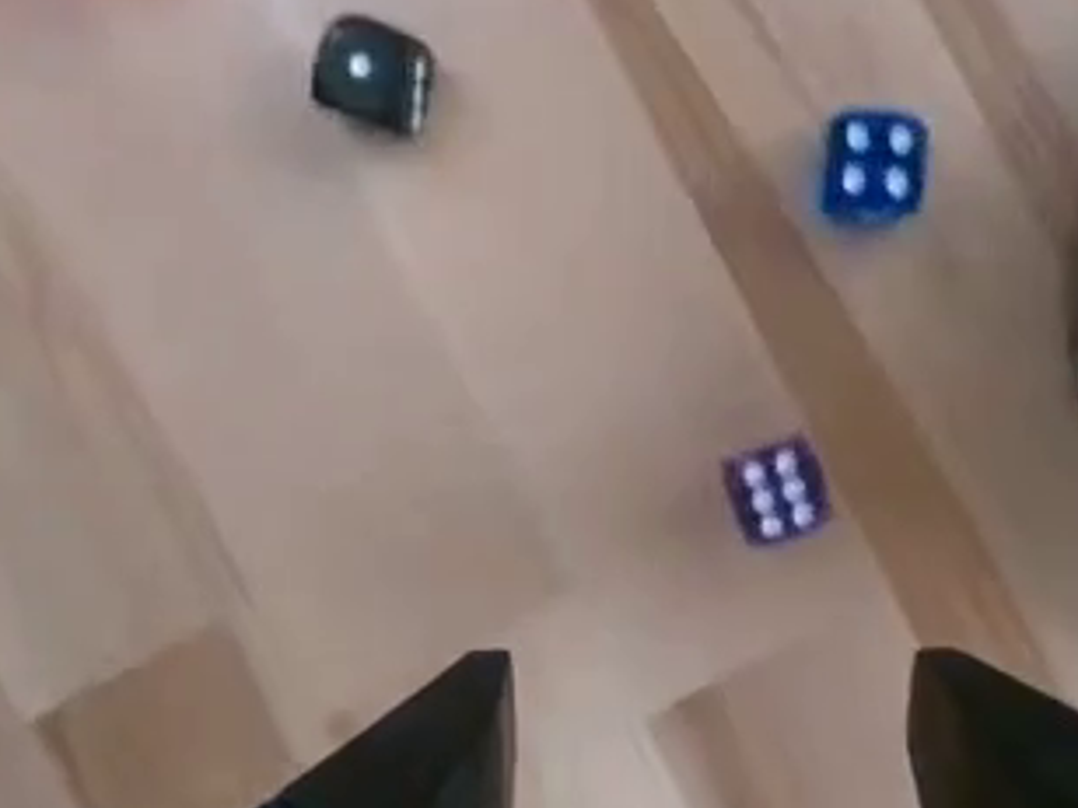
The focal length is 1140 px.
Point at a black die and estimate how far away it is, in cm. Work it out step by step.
Position in the image: (376, 61)
Edge pixels: (319, 55), (429, 92)
Span in the image = √((429 − 319)² + (92 − 55)²) = 116 px
True span ≈ 1.6 cm
Depth = focal length × true span / span in the image = 1140 × 1.6 / 116 = 15.7 cm
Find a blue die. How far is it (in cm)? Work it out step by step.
Position in the image: (873, 141)
Edge pixels: (870, 226), (879, 111)
Span in the image = √((879 − 870)² + (226 − 111)²) = 115 px
True span ≈ 1.6 cm
Depth = focal length × true span / span in the image = 1140 × 1.6 / 115 = 15.9 cm
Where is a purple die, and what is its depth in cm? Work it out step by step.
Position in the image: (775, 477)
Edge pixels: (733, 508), (822, 479)
Span in the image = √((822 − 733)² + (508 − 479)²) = 94 px
True span ≈ 1.4 cm
Depth = focal length × true span / span in the image = 1140 × 1.4 / 94 = 17.0 cm
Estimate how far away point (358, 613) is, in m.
0.18
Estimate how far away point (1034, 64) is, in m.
0.17
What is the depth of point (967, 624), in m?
0.17
